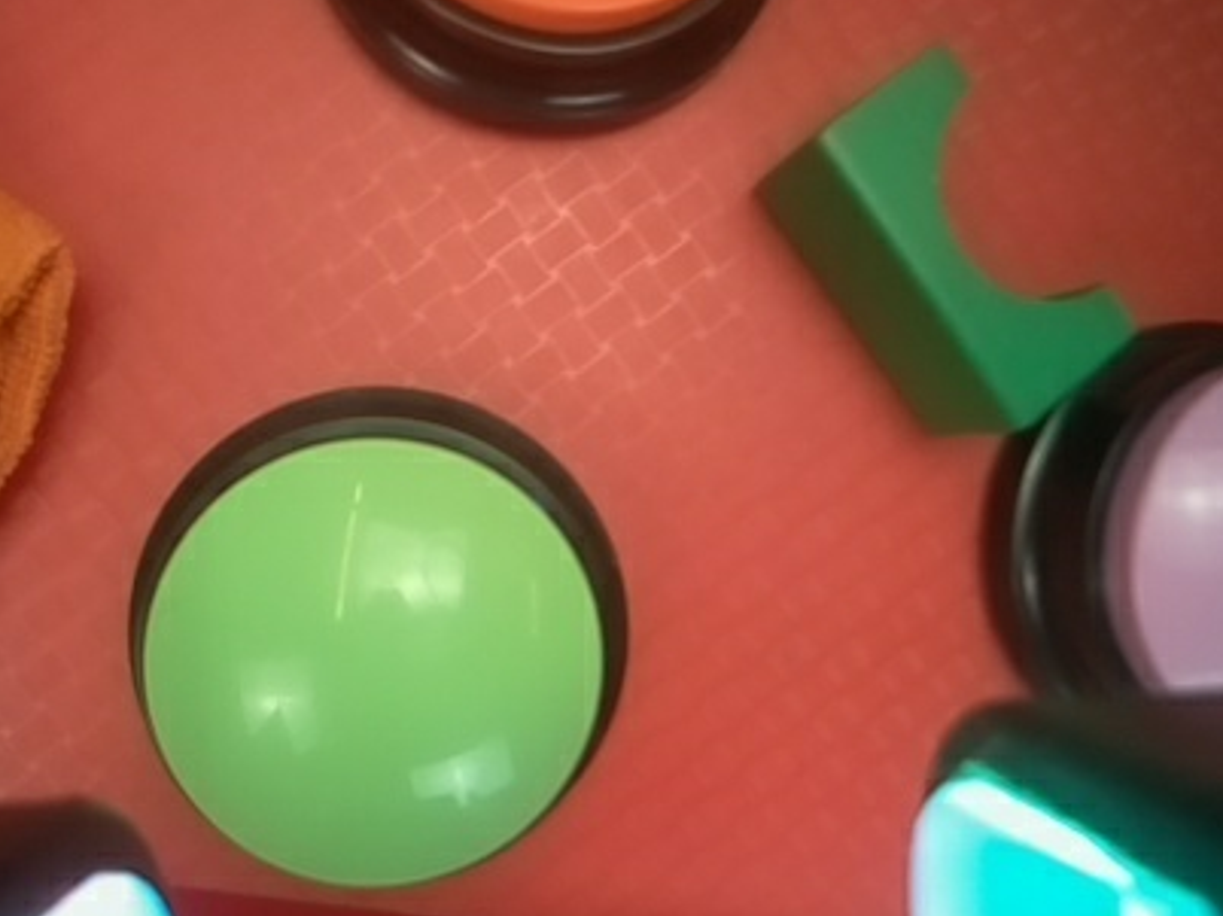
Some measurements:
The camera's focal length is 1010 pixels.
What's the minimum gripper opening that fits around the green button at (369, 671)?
6.8 centimeters
